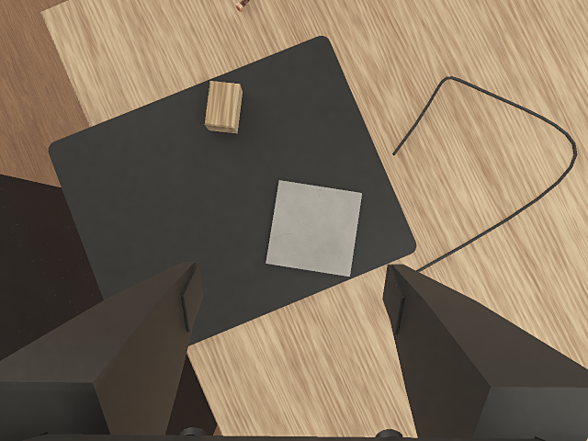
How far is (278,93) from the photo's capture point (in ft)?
1.28

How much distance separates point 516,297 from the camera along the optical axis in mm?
379

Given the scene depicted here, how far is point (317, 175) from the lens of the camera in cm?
38.4

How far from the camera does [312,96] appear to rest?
1.275ft

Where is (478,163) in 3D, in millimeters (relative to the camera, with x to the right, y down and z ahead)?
(204, -62, 387)

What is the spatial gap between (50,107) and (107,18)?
1.14 meters

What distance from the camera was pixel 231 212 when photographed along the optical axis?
382 millimetres

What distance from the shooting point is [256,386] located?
37.4 centimetres

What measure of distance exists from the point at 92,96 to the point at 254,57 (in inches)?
7.34

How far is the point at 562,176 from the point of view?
0.38 metres

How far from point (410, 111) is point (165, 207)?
29.0cm

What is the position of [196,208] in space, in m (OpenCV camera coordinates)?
(-0.107, -0.014, 0.382)

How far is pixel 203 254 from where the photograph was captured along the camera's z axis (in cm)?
37.9

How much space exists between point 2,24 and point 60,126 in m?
0.45
